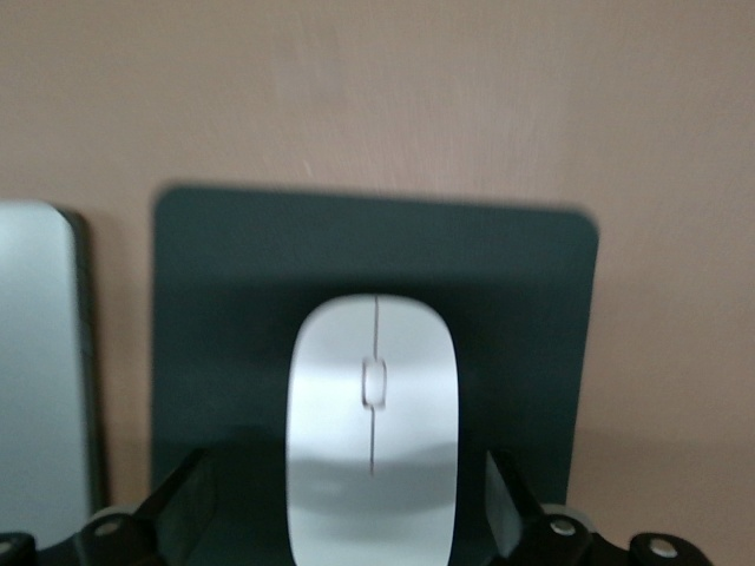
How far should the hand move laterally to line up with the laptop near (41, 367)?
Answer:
11.1 centimetres left.
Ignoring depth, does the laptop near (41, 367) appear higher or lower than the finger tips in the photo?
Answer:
Higher.
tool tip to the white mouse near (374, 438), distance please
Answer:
~1.9 centimetres.
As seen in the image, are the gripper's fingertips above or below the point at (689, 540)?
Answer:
Above.
